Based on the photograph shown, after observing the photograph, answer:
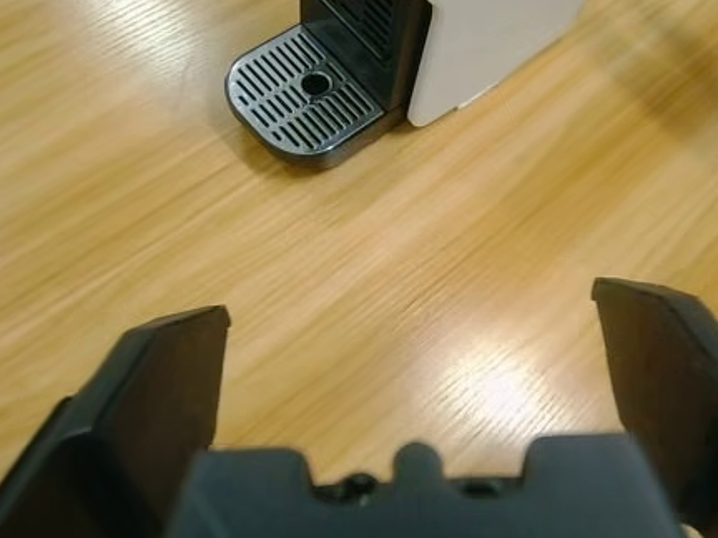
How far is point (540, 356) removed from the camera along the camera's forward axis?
0.991ft

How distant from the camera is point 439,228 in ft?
1.090

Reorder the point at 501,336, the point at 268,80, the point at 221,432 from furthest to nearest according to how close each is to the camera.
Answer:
the point at 268,80, the point at 501,336, the point at 221,432

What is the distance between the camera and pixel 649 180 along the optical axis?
1.215ft

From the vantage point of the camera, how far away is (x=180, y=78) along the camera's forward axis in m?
0.356

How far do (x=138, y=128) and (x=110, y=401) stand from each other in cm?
29.4

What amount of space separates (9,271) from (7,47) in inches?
6.14

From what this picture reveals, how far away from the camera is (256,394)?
0.901ft

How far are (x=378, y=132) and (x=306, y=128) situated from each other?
1.98 inches

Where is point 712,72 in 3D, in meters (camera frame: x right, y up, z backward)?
(0.303, 0.169, -0.426)

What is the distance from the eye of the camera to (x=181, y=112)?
34.6 centimetres

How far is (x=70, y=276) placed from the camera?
29.2 centimetres

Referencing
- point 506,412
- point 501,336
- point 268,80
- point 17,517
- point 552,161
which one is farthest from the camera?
point 552,161

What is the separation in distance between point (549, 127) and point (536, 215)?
0.256ft

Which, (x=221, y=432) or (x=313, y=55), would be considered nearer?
(x=221, y=432)

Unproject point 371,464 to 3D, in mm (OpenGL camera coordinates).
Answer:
(6, -109, -264)

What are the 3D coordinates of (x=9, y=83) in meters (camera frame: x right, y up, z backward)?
(-0.214, 0.112, -0.340)

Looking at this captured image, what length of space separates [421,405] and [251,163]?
0.187 m

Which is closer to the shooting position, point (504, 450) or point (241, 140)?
point (504, 450)

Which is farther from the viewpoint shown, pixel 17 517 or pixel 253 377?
pixel 253 377

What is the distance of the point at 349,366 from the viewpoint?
28.6 cm

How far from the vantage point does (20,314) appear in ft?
0.920

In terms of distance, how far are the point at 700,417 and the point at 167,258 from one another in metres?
0.285
